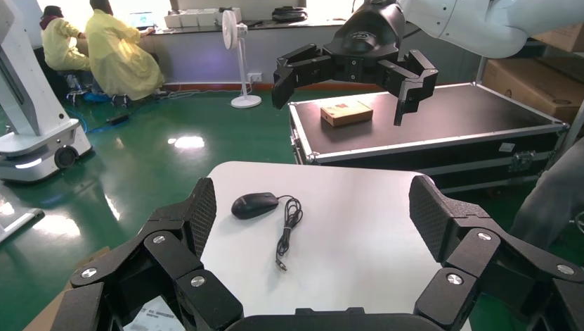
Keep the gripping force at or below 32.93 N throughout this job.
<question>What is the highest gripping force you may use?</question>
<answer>32.93 N</answer>
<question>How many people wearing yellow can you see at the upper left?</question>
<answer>Two</answer>
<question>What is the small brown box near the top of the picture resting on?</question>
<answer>A black case with metal edges</answer>
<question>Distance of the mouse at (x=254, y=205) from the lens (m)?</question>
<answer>0.69 meters</answer>
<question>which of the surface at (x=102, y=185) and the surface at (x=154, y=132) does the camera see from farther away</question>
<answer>The surface at (x=154, y=132)</answer>
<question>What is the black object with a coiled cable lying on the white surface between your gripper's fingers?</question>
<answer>A computer mouse</answer>
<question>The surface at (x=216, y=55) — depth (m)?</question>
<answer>3.78 meters</answer>
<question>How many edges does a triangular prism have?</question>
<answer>Nine edges</answer>
